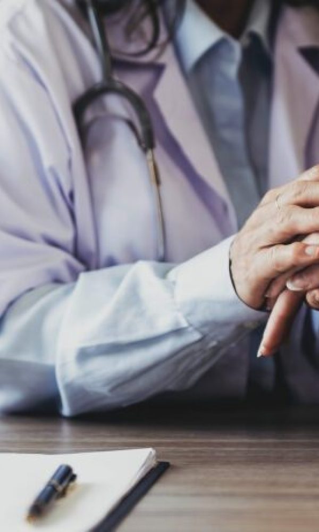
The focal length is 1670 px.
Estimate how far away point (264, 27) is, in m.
2.240
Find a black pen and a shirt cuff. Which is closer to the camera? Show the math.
Black pen: at (51, 491), depth ≈ 147.8 cm
Shirt cuff: at (211, 291), depth ≈ 183.3 cm
Compare the depths: 147.8 < 183.3
Answer: black pen
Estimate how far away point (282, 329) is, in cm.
180.6
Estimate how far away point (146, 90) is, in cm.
218.3
